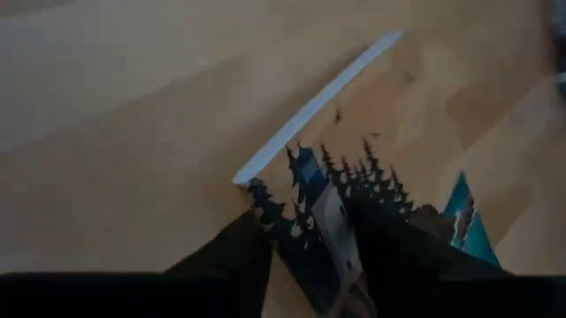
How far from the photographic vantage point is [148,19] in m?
0.129

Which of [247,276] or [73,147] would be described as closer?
[247,276]

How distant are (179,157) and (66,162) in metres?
0.044

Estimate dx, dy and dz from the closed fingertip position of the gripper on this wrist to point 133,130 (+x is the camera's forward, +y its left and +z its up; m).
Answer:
(0.016, 0.077, 0.033)

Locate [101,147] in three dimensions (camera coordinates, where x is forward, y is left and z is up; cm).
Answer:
(12.0, 7.7, 0.6)

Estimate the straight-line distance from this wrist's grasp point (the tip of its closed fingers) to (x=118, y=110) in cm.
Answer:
9.3

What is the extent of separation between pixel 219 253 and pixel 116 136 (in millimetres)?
88

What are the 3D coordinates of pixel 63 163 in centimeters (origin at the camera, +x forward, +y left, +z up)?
(11.3, 8.9, -0.1)

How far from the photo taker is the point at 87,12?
0.389 feet

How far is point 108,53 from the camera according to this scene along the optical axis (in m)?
0.122

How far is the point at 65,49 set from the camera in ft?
0.377

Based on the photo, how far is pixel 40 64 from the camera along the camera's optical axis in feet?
0.363

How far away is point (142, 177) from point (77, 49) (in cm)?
5.9

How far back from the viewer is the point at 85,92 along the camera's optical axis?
0.385 ft

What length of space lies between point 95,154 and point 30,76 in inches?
1.44

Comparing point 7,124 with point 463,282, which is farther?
point 7,124

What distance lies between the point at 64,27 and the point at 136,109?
41 mm

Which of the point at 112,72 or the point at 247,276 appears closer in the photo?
the point at 247,276

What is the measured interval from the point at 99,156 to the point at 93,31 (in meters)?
0.053

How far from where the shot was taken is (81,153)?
0.382ft

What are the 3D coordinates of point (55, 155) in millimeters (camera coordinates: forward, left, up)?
(112, 91, 3)

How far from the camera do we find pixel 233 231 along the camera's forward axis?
0.075 m

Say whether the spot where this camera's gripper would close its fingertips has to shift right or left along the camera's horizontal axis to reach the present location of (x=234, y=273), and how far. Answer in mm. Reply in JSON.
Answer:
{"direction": "left", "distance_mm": 20}

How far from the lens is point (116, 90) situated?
12.3 cm
